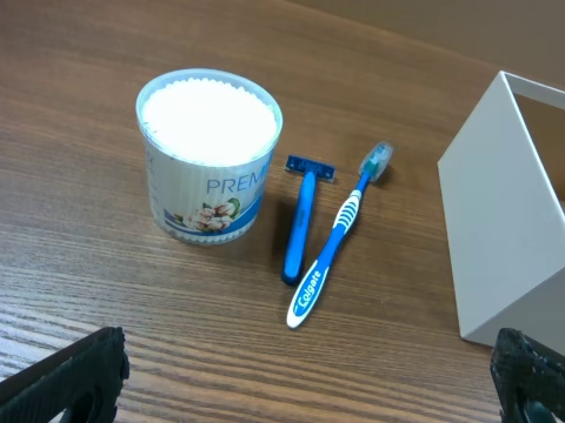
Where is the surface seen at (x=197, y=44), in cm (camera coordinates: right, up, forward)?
(-9.1, 18.0, 41.7)

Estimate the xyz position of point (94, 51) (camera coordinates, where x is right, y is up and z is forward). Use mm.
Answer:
(-175, 151, 370)

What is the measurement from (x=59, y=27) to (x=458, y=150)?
15.52 inches

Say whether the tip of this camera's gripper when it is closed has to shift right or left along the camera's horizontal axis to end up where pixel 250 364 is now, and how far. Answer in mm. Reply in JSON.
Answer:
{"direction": "left", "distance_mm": 24}

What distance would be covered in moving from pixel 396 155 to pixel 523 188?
0.151 meters

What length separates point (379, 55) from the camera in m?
0.491

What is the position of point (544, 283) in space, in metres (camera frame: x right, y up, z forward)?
(0.132, -0.037, 0.182)

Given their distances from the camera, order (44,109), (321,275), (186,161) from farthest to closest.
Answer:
(44,109) → (321,275) → (186,161)

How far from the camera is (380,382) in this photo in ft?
0.708

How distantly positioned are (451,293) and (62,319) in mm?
243

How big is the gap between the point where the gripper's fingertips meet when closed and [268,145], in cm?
13.7

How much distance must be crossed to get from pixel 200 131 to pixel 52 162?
0.440ft

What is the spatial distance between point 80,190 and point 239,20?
0.314m

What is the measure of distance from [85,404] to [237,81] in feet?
0.630

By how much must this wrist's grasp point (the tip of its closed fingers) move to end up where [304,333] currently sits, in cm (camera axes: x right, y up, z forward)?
(0.7, -3.9, 13.2)

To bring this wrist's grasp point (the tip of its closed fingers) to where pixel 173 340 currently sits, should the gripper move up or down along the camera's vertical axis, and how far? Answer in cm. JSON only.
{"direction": "down", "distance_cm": 3.6}

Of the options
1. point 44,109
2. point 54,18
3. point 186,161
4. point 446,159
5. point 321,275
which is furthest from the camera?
point 54,18

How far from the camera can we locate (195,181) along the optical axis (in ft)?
0.673

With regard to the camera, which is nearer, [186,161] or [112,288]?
[186,161]

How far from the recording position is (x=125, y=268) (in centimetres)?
23.4

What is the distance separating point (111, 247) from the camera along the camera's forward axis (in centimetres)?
24.1

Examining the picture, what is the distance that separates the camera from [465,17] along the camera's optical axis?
20.66 inches

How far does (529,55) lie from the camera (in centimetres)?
54.8

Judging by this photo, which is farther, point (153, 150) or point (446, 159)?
point (446, 159)

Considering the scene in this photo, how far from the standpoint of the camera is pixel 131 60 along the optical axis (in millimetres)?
373

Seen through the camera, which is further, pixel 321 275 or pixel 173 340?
pixel 321 275

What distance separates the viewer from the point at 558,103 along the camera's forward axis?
0.292 metres
